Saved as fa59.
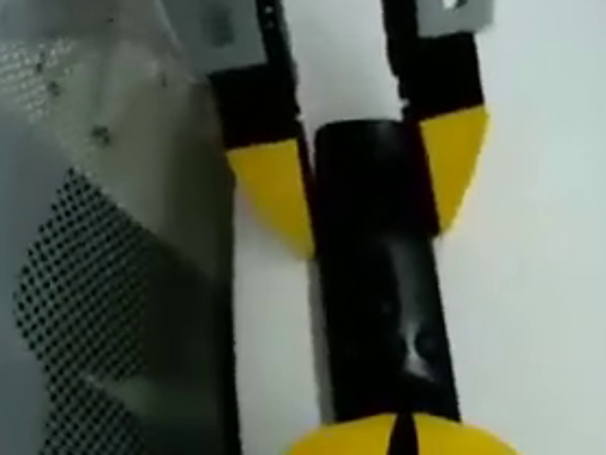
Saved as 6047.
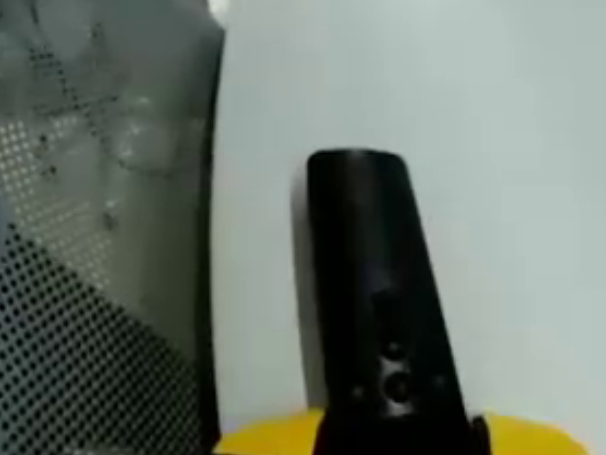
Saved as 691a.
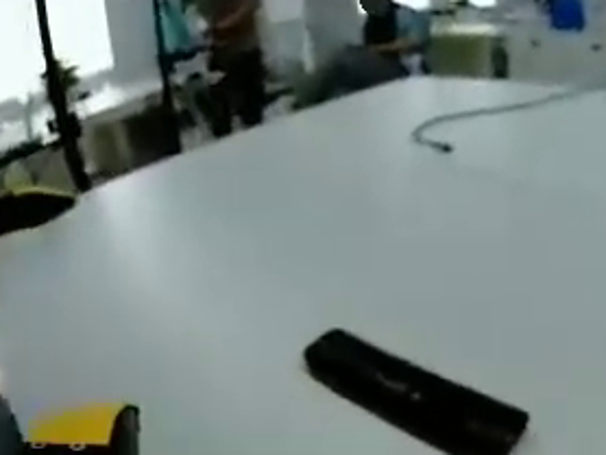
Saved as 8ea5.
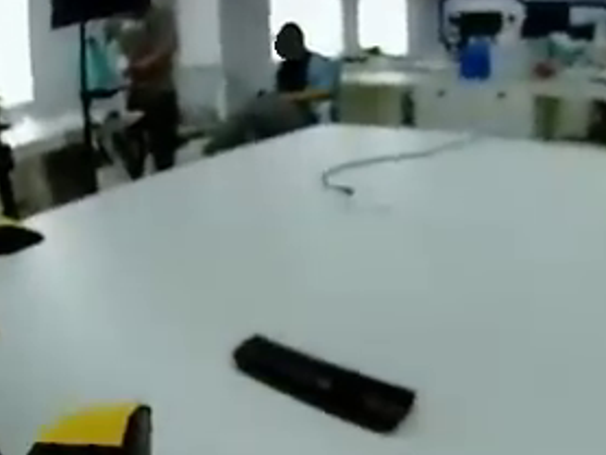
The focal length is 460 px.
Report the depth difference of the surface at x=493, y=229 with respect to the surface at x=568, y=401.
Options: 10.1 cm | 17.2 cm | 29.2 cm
29.2 cm

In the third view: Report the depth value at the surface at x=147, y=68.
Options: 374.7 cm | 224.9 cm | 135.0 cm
374.7 cm

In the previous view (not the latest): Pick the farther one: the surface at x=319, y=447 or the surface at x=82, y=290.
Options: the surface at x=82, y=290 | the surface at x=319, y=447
the surface at x=82, y=290

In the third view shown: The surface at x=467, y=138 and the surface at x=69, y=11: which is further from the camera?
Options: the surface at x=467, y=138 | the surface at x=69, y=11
the surface at x=69, y=11

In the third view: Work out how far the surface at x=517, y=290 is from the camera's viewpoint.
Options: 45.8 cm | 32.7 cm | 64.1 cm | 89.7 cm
32.7 cm

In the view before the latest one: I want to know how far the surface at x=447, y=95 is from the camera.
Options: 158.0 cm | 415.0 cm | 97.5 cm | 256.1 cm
97.5 cm

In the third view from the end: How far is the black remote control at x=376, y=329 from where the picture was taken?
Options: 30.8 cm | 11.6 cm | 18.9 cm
11.6 cm

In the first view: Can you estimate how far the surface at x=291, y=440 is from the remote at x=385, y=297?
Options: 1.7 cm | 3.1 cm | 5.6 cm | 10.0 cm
5.6 cm

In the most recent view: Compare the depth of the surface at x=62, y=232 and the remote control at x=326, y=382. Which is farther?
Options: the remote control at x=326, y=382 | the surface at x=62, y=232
the surface at x=62, y=232

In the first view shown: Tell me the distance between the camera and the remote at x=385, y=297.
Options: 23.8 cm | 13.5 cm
13.5 cm

